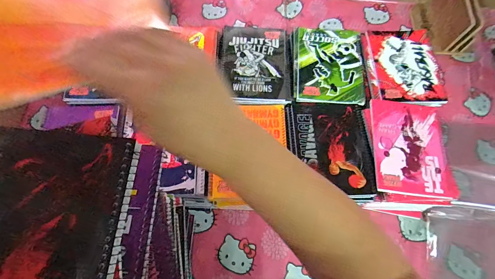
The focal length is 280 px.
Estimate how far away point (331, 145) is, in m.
0.560
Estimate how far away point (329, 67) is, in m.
0.632
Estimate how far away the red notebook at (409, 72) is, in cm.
63.5
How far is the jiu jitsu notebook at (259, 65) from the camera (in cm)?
63.1
